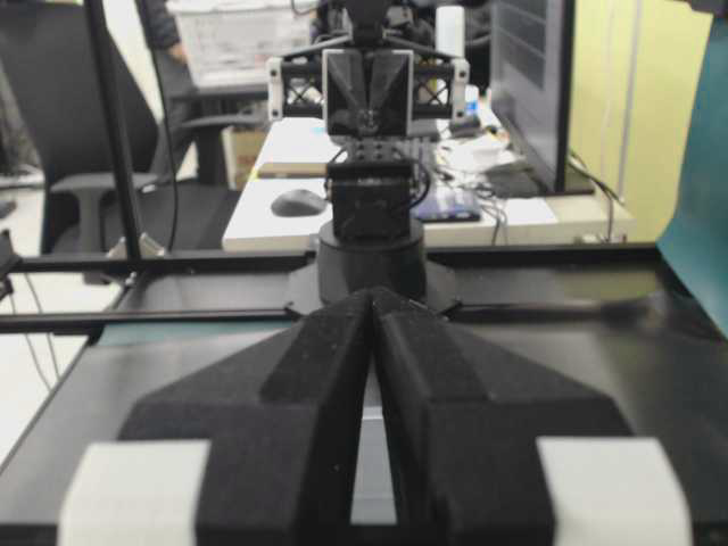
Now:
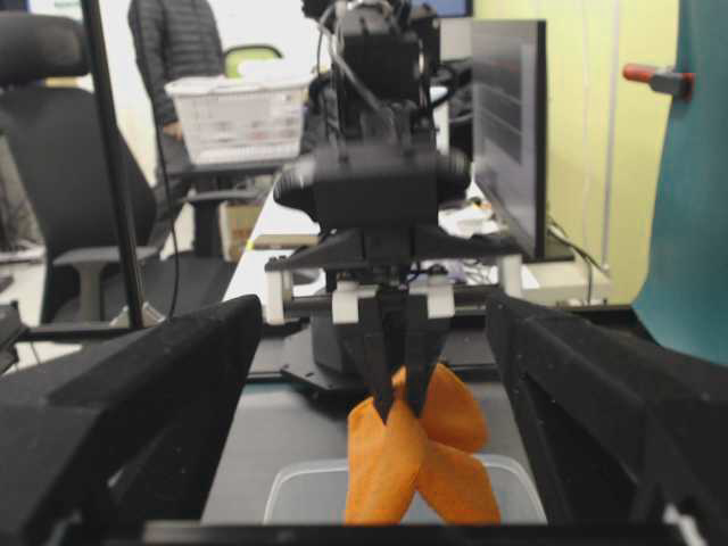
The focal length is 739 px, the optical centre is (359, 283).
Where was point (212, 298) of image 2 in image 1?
[213, 228]
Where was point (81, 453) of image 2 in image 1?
on the gripper
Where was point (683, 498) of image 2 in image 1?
on the gripper
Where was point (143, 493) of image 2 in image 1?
on the gripper
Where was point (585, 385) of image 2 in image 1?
on the gripper
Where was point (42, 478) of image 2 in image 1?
on the gripper
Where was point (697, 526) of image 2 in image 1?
on the gripper
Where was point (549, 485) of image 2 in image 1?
on the gripper
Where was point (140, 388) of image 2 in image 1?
on the gripper
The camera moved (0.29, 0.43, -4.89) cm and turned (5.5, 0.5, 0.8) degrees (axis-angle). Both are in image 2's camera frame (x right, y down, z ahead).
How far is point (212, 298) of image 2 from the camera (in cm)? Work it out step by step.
Same point in image 1: (213, 228)
Lens distortion: small
With the camera's turn undone = (213, 228) rotated by (-5.5, -0.5, -0.8) degrees = (206, 301)
Disparity in x = 206 - 212 = -6 px, too small to triangulate
Depth ≈ 183.2 cm
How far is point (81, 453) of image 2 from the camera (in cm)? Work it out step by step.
Same point in image 1: it moves with the camera, so can't triangulate
Depth ≈ 8.6 cm
